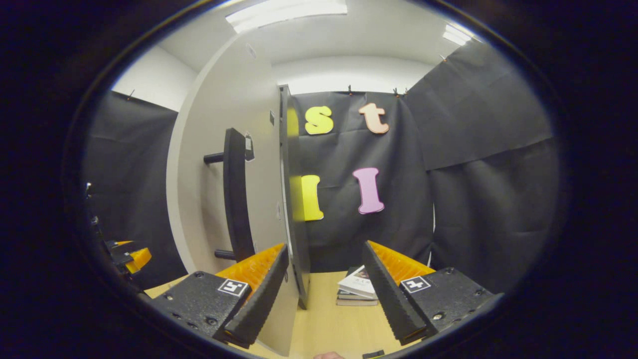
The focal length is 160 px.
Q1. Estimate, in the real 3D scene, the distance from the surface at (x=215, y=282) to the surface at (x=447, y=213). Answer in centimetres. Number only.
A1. 93.2

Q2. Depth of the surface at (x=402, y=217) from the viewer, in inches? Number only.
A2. 31.4

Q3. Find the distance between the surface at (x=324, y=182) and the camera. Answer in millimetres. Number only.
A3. 897

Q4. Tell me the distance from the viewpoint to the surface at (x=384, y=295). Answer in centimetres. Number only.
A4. 7.6

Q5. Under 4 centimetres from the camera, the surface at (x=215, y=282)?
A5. No.

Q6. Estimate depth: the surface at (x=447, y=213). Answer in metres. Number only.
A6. 0.627

